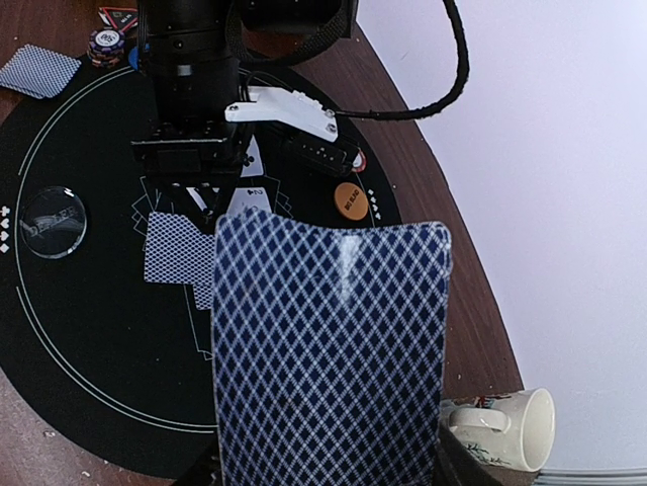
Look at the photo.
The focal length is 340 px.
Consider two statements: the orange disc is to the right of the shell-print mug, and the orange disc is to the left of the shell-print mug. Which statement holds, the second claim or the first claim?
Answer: The second claim.
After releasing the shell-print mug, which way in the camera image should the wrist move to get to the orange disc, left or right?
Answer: Left.
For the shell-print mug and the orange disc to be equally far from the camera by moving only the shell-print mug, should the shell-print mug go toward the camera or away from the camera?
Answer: Away from the camera.
